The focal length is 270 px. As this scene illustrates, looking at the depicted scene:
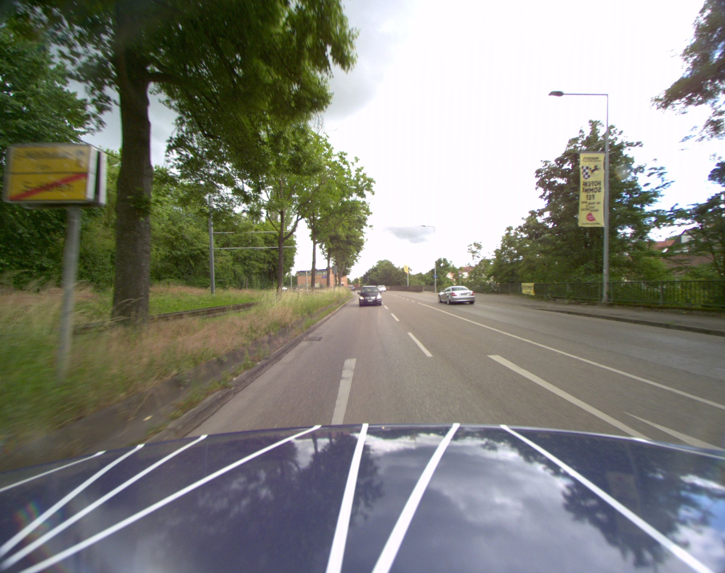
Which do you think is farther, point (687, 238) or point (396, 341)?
point (687, 238)

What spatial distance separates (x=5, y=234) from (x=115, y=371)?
17239 mm

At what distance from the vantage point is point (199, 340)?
19.3ft

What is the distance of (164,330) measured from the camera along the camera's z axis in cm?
620

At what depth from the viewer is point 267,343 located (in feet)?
21.2

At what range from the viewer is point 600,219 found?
1316cm

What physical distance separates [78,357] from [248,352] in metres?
2.45

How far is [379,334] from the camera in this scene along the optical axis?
9.21 meters

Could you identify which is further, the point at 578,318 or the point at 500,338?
the point at 578,318

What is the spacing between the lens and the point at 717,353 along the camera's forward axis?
220 inches

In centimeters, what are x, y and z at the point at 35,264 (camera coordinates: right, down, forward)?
(-1738, -115, 1456)

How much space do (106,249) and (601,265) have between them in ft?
103

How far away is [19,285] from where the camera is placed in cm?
1388

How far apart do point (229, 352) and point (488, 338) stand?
22.8ft

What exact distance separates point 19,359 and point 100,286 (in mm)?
20140

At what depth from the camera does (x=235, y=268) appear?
119 feet

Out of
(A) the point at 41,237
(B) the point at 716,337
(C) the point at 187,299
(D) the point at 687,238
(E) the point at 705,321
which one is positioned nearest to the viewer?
(B) the point at 716,337

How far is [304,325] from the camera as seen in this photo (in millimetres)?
9971

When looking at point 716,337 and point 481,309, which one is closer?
point 716,337

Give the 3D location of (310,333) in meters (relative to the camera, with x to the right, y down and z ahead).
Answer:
(-1.78, 1.62, 9.21)

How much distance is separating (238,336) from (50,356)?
105 inches

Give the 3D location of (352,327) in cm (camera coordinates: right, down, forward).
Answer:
(-39, 168, 1086)

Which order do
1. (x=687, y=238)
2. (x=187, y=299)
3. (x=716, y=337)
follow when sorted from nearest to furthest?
(x=716, y=337) < (x=687, y=238) < (x=187, y=299)
